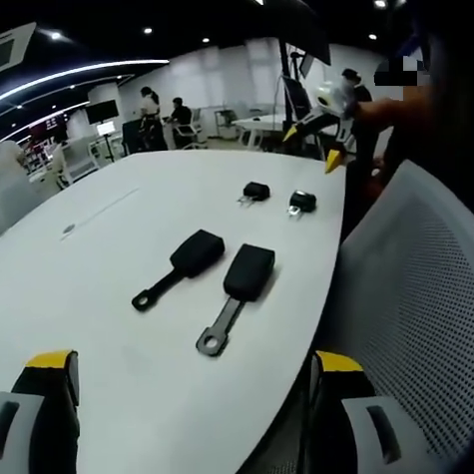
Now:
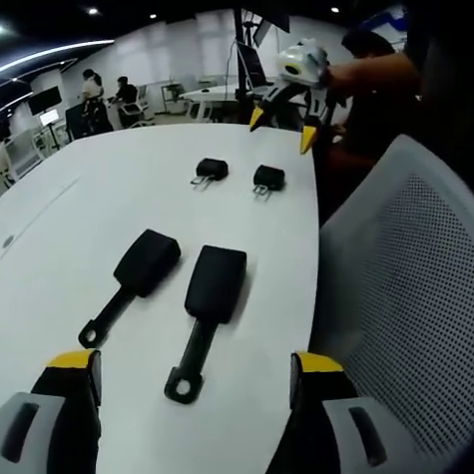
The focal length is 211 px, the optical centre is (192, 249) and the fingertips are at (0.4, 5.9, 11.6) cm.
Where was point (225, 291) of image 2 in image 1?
[256, 277]
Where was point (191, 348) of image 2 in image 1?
[222, 317]
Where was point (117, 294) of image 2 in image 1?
[170, 274]
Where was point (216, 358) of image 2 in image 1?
[241, 326]
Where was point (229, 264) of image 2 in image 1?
[260, 259]
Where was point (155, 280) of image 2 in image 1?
[202, 267]
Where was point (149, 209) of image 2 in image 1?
[201, 217]
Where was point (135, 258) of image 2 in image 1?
[189, 248]
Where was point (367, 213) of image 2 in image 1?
[375, 228]
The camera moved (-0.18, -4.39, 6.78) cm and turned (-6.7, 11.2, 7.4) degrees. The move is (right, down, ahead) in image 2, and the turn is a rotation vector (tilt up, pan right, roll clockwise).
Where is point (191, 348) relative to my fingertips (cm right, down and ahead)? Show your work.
In image 1: (222, 317)
Lens distortion: too large to triangulate
Depth ≈ 17.9 cm
Right of the camera ≈ -0.1 cm
Down from the camera ≈ 9.1 cm
From the fingertips = (right, down, depth) − fingertips = (-0.1, 9.1, 17.9) − (0.4, 5.9, 11.6) = (-0.5, 3.2, 6.3) cm
Is that point where the fingertips would close? no
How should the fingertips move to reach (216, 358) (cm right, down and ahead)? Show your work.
In image 1: (241, 326)
Lens distortion: too large to triangulate
Depth ≈ 17.6 cm
Right of the camera ≈ 2.2 cm
Down from the camera ≈ 10.1 cm
From the fingertips = (right, down, depth) − fingertips = (2.2, 10.1, 17.6) − (0.4, 5.9, 11.6) = (1.8, 4.2, 6.0) cm
Is that point where the fingertips would close? no
